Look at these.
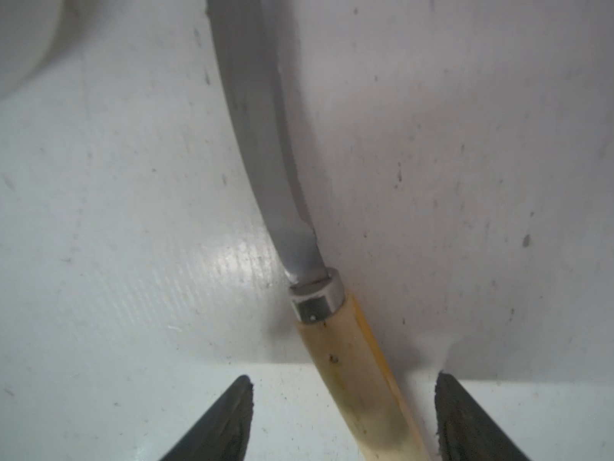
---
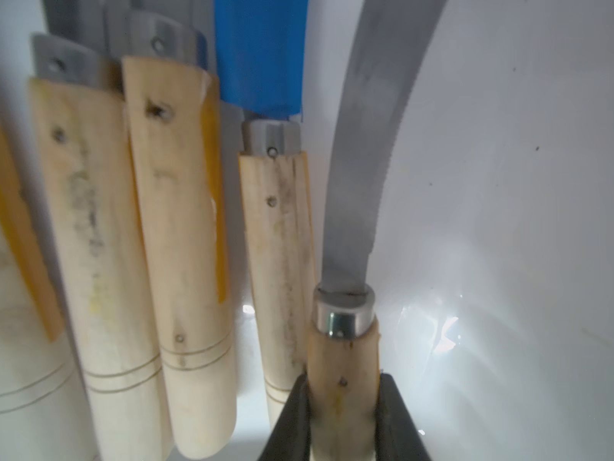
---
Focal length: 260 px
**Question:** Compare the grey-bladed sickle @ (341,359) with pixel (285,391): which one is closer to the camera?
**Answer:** the grey-bladed sickle @ (341,359)

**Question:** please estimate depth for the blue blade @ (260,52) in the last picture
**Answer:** 81 millimetres

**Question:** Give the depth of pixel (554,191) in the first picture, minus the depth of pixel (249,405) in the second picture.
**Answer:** -70 millimetres

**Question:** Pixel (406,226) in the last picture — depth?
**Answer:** 107 millimetres

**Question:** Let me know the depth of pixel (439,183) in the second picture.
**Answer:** 101 millimetres

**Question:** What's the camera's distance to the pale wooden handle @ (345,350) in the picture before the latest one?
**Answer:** 75 millimetres

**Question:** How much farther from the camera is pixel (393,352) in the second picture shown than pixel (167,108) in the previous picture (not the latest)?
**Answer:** 58 millimetres

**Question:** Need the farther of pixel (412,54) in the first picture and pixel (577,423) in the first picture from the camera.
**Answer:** pixel (577,423) in the first picture

